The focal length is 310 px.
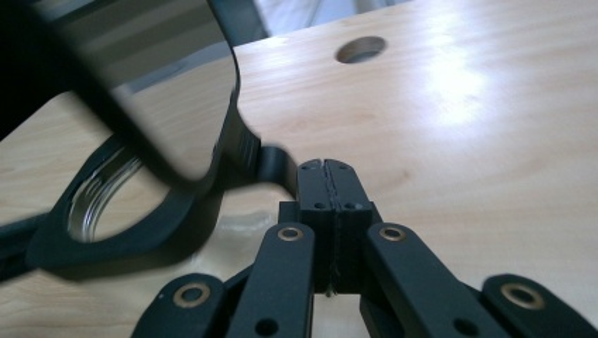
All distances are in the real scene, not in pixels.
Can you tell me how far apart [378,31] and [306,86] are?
0.10 m

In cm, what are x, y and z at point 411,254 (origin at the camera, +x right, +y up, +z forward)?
(2.4, -1.8, 6.4)

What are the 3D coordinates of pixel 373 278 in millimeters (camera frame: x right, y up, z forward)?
(18, -26, 74)

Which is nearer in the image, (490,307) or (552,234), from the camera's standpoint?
(490,307)

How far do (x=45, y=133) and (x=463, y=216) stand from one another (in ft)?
1.71

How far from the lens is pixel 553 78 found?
0.636 feet

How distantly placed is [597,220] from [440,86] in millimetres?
125

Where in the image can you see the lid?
(162, 90)

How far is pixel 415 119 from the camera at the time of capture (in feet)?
0.69

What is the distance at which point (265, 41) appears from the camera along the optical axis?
0.39 metres

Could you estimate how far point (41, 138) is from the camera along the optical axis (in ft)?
1.37

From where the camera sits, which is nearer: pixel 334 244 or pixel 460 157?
pixel 334 244

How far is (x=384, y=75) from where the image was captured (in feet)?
0.84

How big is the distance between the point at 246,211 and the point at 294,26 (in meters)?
2.26

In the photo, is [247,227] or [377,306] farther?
[247,227]

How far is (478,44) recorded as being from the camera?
242 millimetres

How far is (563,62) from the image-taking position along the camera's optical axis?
200mm

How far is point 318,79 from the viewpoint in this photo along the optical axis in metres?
0.29
